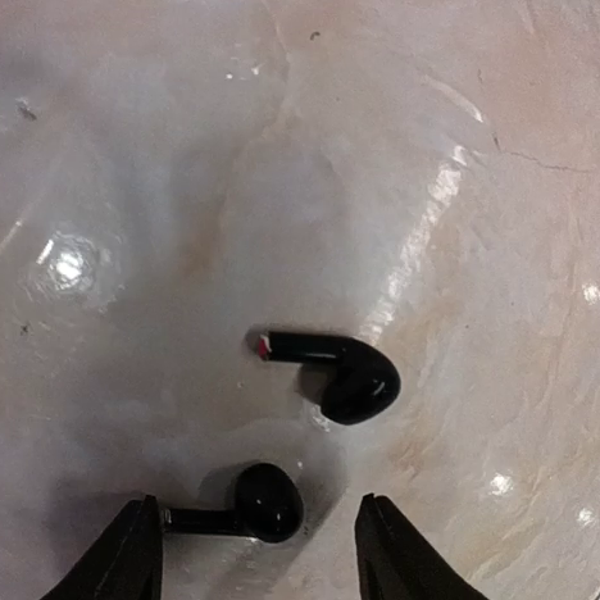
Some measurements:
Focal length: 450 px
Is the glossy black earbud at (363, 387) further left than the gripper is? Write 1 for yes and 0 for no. 0
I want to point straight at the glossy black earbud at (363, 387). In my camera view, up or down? Up
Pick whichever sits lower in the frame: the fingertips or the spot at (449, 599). The spot at (449, 599)
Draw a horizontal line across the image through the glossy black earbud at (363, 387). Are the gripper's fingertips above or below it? Below
